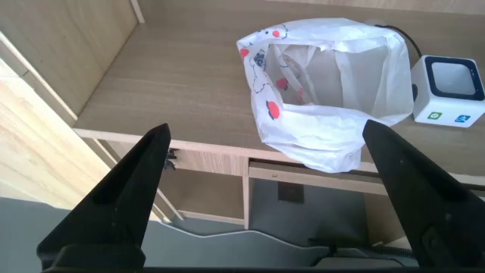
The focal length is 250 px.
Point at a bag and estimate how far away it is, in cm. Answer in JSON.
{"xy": [326, 98], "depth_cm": 47.7}
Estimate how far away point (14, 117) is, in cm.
45.2
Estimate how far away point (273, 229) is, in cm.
101.7
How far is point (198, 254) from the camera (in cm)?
97.6
